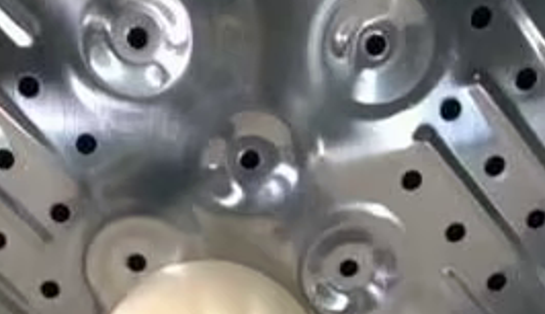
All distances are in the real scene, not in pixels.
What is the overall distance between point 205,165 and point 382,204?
0.059 metres

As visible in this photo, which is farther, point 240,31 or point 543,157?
point 543,157

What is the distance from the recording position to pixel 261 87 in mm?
213

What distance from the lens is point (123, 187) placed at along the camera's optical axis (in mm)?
215

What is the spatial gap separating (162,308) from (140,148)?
5.2 centimetres

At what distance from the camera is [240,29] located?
0.208 m

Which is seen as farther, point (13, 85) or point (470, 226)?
point (470, 226)

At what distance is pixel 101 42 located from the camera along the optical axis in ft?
0.667

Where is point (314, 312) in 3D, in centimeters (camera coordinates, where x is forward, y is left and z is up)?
(23.2, -1.4, -5.4)

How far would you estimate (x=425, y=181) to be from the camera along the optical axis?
0.743 feet

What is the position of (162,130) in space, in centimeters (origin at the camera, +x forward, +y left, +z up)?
(21.2, 3.5, 0.8)

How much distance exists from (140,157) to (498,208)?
0.119m

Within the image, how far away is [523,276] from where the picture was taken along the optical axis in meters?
0.239

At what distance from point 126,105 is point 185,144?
22 millimetres

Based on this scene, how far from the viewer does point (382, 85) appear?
8.56 inches

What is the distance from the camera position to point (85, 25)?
201 millimetres

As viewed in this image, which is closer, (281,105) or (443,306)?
(281,105)

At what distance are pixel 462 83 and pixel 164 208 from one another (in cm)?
10.1

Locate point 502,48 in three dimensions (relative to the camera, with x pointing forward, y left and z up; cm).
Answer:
(22.0, -6.9, 3.2)

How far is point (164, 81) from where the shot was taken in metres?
0.209

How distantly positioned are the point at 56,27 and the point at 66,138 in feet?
0.111
